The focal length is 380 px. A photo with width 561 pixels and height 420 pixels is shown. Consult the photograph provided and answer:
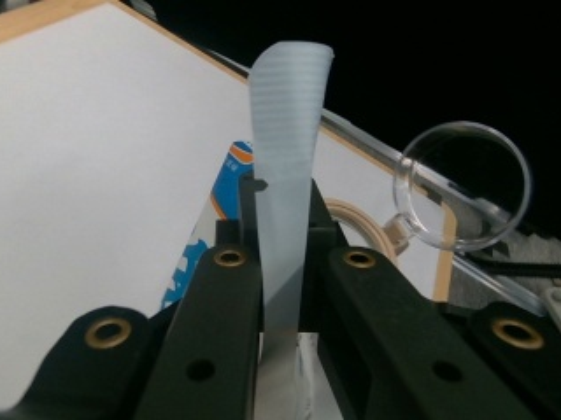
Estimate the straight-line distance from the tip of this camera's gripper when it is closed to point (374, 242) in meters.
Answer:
0.173

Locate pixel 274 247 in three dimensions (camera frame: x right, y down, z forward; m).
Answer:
(-0.002, 0.008, 0.083)

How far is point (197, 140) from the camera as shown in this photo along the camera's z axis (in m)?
0.389

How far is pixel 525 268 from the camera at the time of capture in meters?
1.365

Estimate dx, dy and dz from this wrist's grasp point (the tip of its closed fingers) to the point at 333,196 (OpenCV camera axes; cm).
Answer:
(5.7, -1.6, 30.8)

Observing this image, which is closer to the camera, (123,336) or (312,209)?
(123,336)

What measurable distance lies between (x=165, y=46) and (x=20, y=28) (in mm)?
160

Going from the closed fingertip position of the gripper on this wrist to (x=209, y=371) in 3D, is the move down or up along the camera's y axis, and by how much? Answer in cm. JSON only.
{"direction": "down", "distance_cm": 2.1}

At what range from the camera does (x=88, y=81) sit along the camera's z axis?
0.379m

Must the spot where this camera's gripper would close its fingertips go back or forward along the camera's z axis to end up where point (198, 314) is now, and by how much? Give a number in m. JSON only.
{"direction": "back", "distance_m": 0.050}

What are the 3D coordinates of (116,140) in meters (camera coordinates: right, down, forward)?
(-0.156, -0.066, 0.348)

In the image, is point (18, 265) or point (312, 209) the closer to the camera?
point (312, 209)

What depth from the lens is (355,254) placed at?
8.2 cm

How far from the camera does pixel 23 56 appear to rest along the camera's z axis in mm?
365

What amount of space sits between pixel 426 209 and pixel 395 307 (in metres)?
0.433

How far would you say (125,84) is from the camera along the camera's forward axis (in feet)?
1.302

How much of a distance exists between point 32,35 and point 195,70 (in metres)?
0.179

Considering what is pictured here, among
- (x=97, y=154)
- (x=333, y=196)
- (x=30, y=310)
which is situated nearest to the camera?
(x=30, y=310)

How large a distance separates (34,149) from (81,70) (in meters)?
0.123

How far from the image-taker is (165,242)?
1.006 feet

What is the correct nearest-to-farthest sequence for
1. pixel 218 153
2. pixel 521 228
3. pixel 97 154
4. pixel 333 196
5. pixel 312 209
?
pixel 312 209 < pixel 97 154 < pixel 218 153 < pixel 333 196 < pixel 521 228

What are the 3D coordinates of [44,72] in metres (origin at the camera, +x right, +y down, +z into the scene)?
(-0.238, -0.139, 0.363)

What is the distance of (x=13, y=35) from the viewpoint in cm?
38.0

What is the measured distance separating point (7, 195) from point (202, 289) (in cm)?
28.7

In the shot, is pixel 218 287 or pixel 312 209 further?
pixel 312 209

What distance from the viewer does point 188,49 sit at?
0.478 metres

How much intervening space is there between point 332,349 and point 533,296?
5.500 feet
